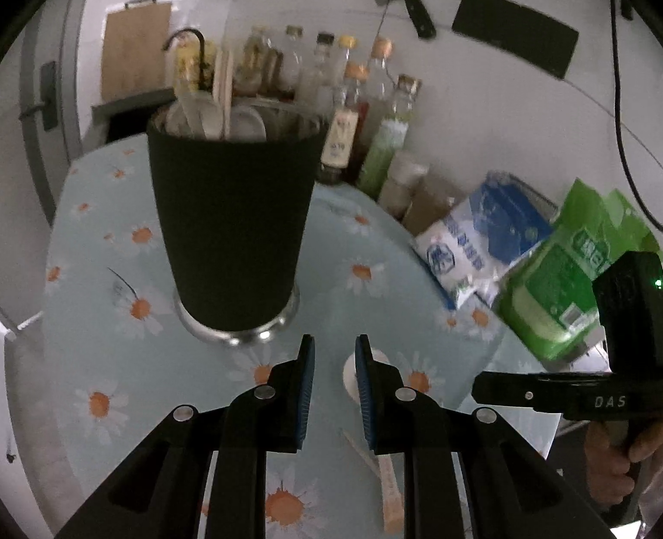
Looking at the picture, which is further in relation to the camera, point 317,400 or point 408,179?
point 408,179

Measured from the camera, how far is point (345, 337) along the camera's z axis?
23.4 cm

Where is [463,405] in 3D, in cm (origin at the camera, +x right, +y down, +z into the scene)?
(12.5, 12.8, 20.6)

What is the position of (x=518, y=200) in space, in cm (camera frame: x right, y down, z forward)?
(22.7, -8.6, 25.8)

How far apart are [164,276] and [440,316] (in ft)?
0.968

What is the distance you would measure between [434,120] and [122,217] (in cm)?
45.9

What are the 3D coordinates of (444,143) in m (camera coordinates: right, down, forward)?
(0.165, -0.187, 0.337)

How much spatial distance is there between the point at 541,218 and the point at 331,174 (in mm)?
305

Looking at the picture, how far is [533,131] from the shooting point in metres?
0.229

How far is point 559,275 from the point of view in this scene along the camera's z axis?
0.756 ft

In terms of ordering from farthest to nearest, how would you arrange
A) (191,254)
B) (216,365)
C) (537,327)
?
1. (537,327)
2. (216,365)
3. (191,254)

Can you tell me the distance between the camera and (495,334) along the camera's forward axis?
276 mm

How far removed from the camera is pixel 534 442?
179mm

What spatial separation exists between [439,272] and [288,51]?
490 mm

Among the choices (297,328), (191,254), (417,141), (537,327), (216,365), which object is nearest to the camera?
(191,254)

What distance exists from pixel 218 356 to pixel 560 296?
1.224ft

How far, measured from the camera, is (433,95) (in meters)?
0.315

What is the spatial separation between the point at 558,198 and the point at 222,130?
37.1 centimetres

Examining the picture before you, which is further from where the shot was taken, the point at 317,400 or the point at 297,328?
the point at 297,328

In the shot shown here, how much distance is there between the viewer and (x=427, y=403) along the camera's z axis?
0.072 m

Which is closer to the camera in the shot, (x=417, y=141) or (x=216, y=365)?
(x=216, y=365)

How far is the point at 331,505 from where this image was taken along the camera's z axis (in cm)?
13.1

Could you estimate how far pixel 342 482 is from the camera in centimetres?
14.5
